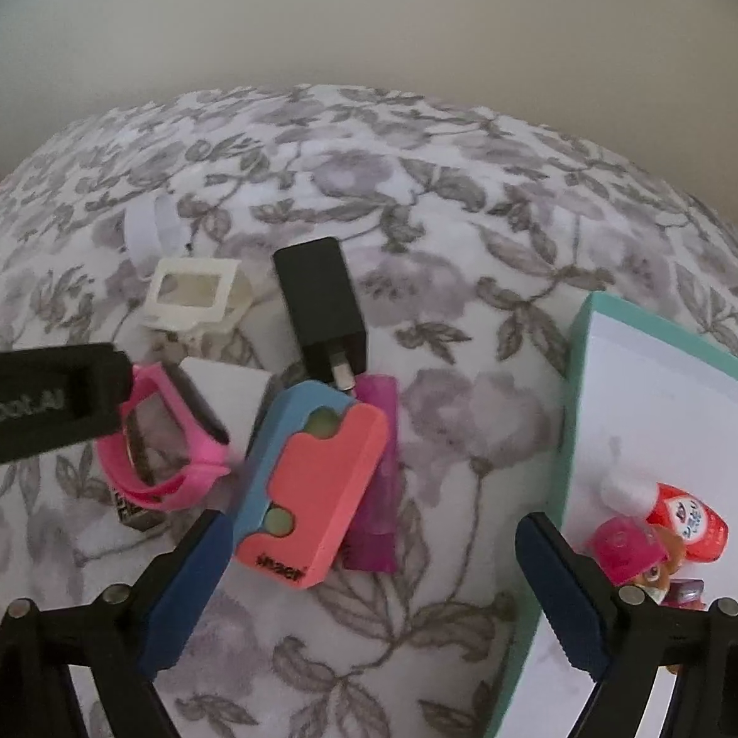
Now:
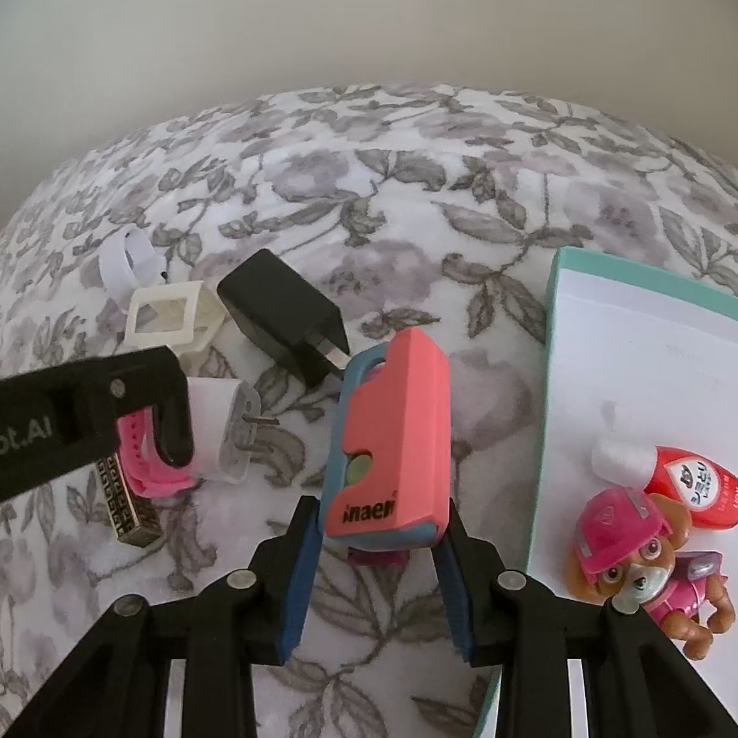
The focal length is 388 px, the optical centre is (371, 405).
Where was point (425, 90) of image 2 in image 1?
[466, 109]
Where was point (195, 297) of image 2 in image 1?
[230, 276]
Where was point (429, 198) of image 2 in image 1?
[468, 218]
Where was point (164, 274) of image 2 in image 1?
[188, 246]
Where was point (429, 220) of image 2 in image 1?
[467, 240]
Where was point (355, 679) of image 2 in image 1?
[364, 681]
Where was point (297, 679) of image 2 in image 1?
[303, 679]
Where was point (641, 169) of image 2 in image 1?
[661, 223]
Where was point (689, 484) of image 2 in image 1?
[682, 520]
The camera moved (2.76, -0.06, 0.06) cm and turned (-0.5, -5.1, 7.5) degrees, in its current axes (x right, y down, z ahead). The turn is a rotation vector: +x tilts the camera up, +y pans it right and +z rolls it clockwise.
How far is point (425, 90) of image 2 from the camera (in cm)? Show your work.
Match in image 1: (466, 109)
Lens distortion: too large to triangulate
Depth ≈ 28.5 cm
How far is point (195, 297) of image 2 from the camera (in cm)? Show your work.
Match in image 1: (230, 276)
Lens distortion: too large to triangulate
Depth ≈ 16.9 cm
